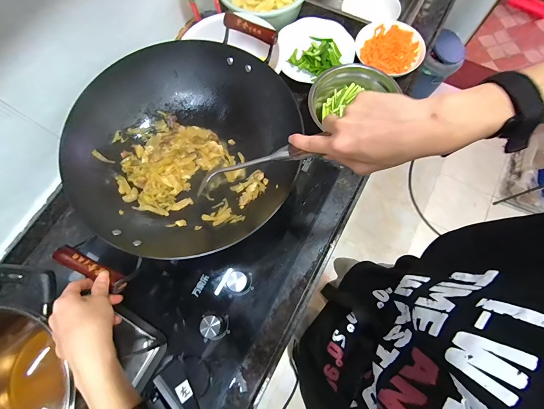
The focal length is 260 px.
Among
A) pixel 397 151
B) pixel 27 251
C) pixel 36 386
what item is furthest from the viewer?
pixel 27 251

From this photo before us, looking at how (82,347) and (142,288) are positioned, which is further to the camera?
(142,288)

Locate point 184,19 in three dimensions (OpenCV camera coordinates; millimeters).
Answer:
(-221, -469, 672)

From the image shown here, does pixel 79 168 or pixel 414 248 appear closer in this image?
pixel 79 168

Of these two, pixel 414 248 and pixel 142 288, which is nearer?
pixel 142 288

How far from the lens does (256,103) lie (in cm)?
53.9

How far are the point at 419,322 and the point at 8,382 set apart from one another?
2.055 ft

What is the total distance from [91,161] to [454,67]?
1.665 m

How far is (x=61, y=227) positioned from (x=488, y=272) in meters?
0.759

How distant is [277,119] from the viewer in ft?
1.682

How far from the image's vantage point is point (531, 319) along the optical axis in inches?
7.56

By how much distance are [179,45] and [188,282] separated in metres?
0.482

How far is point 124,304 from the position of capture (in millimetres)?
528

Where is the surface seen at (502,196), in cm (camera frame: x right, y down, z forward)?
(123.4, -4.3, 138.2)

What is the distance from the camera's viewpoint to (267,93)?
20.56 inches

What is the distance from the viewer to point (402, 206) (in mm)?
1411

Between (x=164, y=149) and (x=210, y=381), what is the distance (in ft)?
1.505

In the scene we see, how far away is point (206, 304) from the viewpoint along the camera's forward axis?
1.763 feet

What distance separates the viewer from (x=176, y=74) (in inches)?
21.84

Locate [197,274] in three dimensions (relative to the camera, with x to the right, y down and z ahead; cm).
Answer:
(-15.5, 14.7, 55.8)

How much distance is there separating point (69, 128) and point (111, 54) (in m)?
0.218

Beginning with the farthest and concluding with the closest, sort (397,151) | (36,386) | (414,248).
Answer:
(414,248), (36,386), (397,151)

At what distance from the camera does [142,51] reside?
1.719ft
